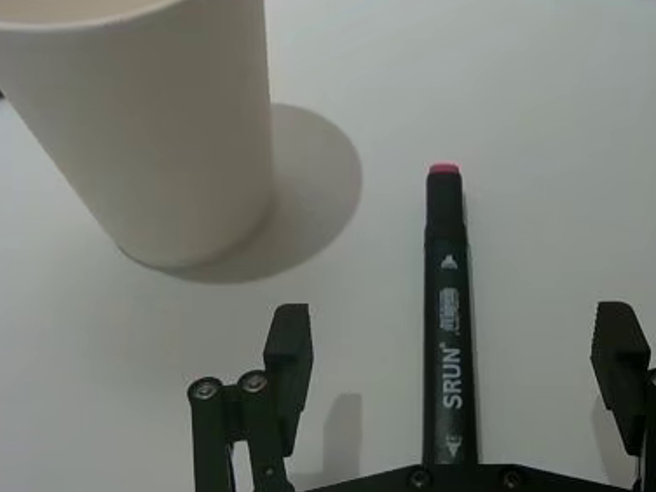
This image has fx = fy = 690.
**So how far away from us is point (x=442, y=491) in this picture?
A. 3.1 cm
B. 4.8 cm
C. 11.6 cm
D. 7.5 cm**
C

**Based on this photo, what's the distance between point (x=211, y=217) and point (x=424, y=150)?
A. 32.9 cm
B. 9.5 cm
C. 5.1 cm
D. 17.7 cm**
B

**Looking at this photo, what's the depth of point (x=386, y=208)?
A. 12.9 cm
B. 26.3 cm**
B

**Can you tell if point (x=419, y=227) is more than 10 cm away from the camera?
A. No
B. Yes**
B

